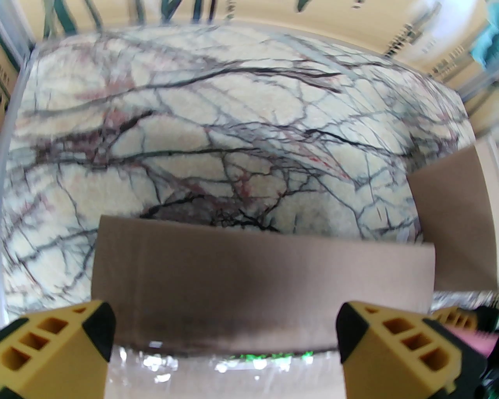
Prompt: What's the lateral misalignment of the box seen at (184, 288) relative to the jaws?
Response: The side offset from the fingertips to the box seen at (184, 288) works out to 1.4 cm left.

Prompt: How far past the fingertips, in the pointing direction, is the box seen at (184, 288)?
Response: The approach depth from the fingertips to the box seen at (184, 288) is about 2.3 cm.

